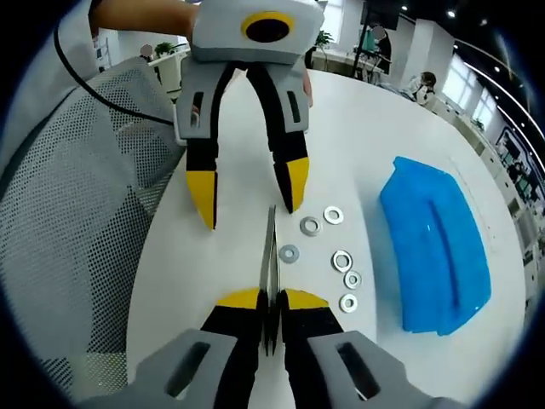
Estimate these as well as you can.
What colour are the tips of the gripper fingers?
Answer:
Yellow
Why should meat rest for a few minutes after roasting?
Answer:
Resting helps the meat keep its juices when it is sliced.
camera to the spot at (x=271, y=247) distance pls
[cm] Format: JSON
Answer:
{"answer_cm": 14.3}
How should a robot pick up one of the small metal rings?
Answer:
Pinch it gently by its outer edges
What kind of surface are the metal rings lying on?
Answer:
A smooth white tabletop
Which lies at the greater depth: point (x=377, y=252) or point (x=141, y=285)? Format: JSON
Answer:
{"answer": "point (x=377, y=252)"}
